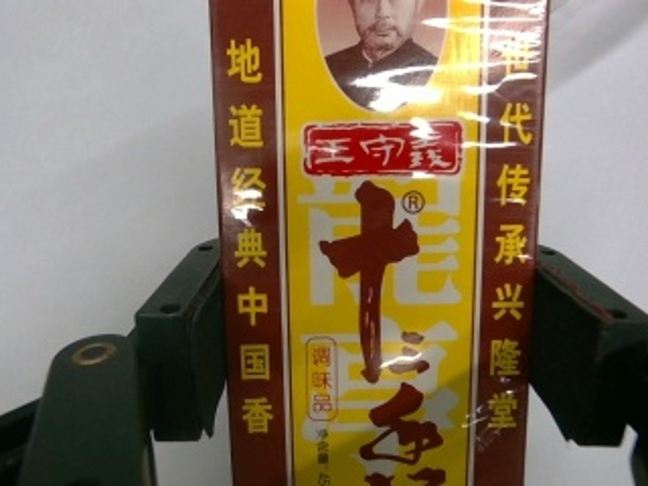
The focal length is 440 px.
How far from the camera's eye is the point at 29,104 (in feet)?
0.65

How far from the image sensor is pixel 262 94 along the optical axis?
2.99 inches

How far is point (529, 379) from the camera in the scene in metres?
0.08

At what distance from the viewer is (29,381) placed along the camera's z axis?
0.450 feet

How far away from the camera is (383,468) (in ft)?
0.28

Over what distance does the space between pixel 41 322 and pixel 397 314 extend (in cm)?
12.8

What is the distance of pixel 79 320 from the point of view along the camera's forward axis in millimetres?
153

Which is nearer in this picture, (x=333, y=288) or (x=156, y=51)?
(x=333, y=288)

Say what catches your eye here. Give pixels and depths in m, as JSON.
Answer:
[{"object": "white table", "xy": [51, 152], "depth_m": 0.189}]

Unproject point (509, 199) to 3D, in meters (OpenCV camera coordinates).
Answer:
(0.033, -0.008, 0.078)

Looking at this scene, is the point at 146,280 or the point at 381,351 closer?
the point at 381,351

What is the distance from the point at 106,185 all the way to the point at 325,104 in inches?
5.78

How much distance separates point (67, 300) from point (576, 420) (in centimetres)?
15.6

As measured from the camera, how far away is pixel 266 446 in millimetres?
82

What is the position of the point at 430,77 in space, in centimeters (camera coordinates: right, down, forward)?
(1.8, -2.8, 7.5)

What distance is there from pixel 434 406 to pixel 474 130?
2.01 inches

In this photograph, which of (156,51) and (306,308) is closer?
(306,308)

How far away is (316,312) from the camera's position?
0.08 meters
